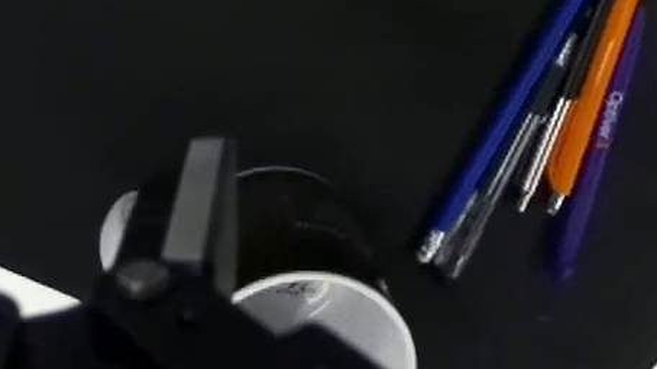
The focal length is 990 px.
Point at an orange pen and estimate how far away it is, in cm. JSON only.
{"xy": [576, 133], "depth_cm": 45.9}
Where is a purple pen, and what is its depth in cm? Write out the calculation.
Position in the image: (583, 198)
Endpoints: (557, 280), (642, 11)
Span in pixels = √((642 - 557)² + (280 - 11)²) = 282 px
Physical span ≈ 13.7 cm
Distance from the camera = focal length · physical span / span in pixels = 990 · 13.7 / 282 = 48.1 cm
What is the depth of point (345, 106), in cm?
44.9
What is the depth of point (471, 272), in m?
0.483
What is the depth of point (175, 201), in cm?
13.6
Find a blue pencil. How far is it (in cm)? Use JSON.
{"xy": [505, 116], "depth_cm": 45.5}
